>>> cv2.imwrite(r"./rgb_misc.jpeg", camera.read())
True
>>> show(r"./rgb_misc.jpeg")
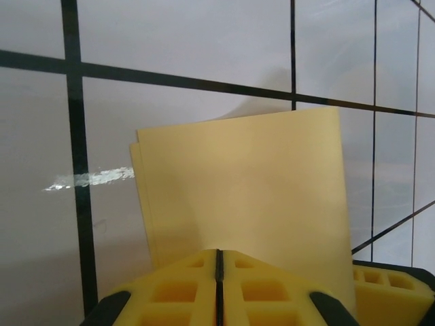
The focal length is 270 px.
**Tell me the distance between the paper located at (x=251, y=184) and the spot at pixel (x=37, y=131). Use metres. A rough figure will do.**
Straight line: 0.08 meters.

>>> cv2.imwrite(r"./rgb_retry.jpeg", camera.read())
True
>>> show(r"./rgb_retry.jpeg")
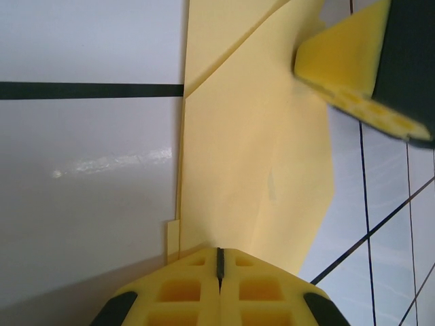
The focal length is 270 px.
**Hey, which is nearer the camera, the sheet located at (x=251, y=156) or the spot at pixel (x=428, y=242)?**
That's the sheet located at (x=251, y=156).

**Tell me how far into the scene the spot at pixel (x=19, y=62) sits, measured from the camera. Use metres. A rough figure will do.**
Around 0.06 meters.

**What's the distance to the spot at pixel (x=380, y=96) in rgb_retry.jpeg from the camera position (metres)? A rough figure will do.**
0.10 meters or so.

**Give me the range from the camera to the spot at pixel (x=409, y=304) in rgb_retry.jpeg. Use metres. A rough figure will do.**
Looks like 0.25 meters.

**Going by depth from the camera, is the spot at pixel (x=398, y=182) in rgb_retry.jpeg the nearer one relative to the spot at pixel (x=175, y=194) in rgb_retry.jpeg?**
no

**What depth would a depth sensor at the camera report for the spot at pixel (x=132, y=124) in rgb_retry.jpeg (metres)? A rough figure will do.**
That's 0.08 meters.

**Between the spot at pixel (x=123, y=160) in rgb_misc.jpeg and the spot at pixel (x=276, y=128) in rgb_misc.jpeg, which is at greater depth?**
Farther: the spot at pixel (x=276, y=128) in rgb_misc.jpeg

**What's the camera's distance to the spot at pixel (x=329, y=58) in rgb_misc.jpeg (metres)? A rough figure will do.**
Looks like 0.15 meters.

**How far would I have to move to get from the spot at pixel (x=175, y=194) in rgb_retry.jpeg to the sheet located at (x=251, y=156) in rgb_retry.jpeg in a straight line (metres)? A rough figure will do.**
It comes to 0.04 meters.

